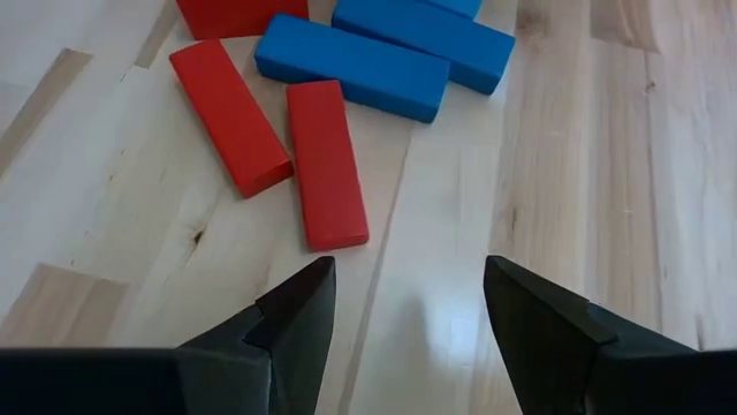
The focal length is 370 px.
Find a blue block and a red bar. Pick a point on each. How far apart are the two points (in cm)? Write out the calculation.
Blue block: at (393, 78), depth ≈ 17.4 cm
Red bar: at (244, 137), depth ≈ 15.6 cm
Gap across the image ≈ 7.0 cm
Depth gap = 17.4 − 15.6 = 1.8 cm
Distance = √(gap across the image² + depth gap²) = √(7.0² + 1.8²) = 7.2 cm
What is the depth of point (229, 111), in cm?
16.0
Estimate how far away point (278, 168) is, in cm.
15.5
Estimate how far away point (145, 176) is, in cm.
16.2
